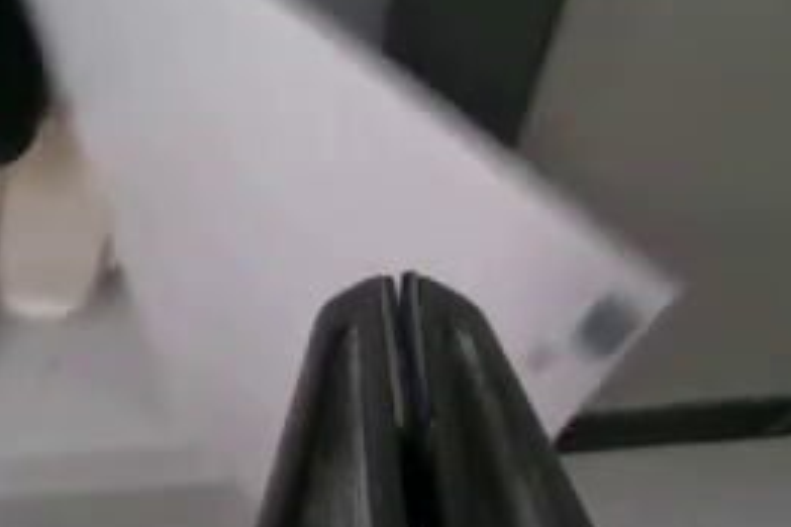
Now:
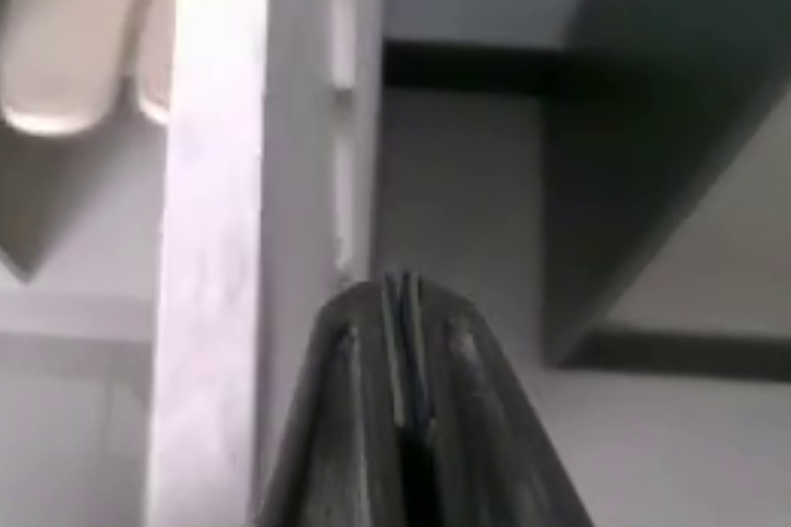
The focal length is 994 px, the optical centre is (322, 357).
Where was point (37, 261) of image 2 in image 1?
out of view
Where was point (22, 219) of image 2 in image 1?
out of view
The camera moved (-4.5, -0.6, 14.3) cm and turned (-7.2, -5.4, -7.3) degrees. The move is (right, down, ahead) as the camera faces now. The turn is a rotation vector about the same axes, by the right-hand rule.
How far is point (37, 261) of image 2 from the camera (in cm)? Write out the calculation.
In image 1: out of view, so can't triangulate
Estimated depth ≈ 85.4 cm
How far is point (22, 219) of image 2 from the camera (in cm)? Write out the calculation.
In image 1: out of view, so can't triangulate
Estimated depth ≈ 84.2 cm
